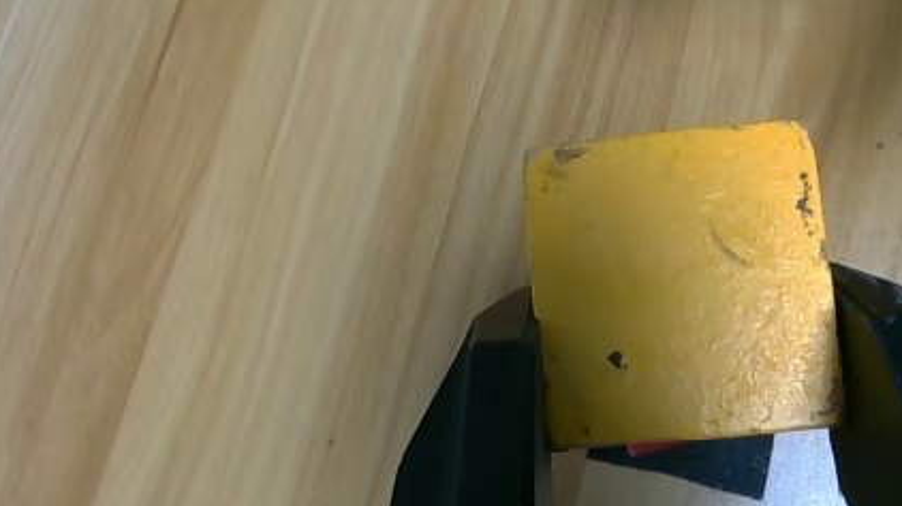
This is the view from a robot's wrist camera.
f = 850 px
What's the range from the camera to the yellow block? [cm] That's 11.1 cm.
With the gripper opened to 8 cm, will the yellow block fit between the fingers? yep
